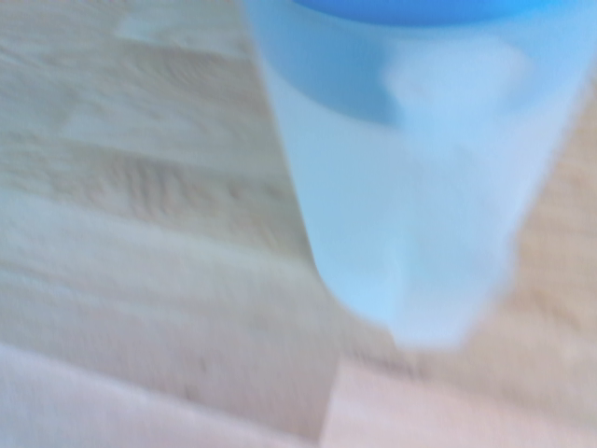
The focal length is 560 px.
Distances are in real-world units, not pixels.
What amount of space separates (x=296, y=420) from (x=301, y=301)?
68 millimetres

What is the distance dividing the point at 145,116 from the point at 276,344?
7.84 inches

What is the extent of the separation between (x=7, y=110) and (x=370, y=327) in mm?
315

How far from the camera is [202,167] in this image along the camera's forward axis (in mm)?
396

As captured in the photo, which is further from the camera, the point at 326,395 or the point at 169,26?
the point at 169,26

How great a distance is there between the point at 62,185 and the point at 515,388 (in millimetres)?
318

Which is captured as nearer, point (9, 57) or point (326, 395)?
point (326, 395)

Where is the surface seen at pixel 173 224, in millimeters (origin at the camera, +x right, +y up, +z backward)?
(-84, -4, -378)

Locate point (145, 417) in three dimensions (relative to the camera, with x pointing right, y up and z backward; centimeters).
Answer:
(-8.8, -11.3, -32.4)

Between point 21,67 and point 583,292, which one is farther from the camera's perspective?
point 21,67

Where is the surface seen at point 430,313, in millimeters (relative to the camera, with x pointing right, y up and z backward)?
(78, -56, -336)

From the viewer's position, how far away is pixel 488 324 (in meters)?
0.331

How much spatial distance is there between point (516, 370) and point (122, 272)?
0.802 ft

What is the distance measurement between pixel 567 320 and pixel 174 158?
273 mm

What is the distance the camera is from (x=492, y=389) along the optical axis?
1.032 feet

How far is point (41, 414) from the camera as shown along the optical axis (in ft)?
1.080

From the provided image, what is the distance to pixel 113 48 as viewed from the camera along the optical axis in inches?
17.70

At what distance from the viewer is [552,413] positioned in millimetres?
307

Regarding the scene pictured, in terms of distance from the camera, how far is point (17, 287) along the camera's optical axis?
14.43 inches

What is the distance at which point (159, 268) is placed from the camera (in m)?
0.365

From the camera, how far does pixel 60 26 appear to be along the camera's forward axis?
18.25 inches
